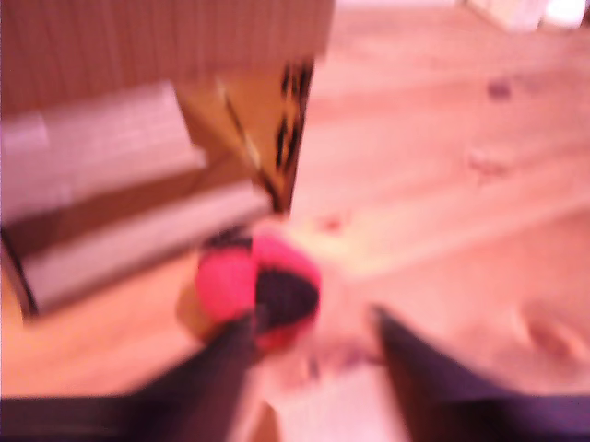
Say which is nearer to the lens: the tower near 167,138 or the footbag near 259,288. footbag
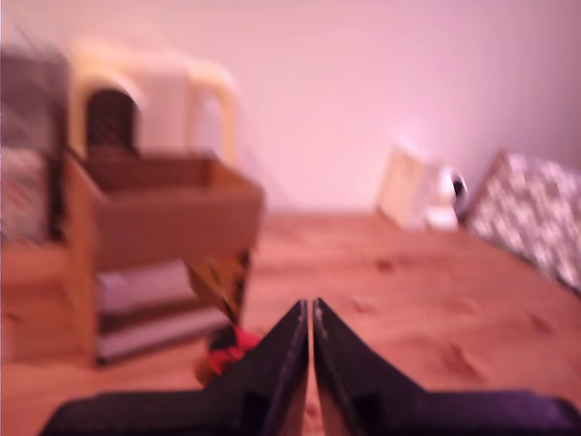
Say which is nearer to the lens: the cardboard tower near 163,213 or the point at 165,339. cardboard tower near 163,213
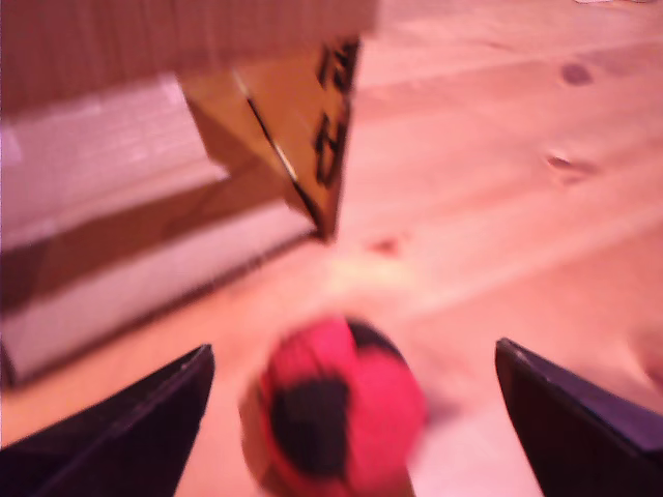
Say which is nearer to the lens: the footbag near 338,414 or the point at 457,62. footbag near 338,414
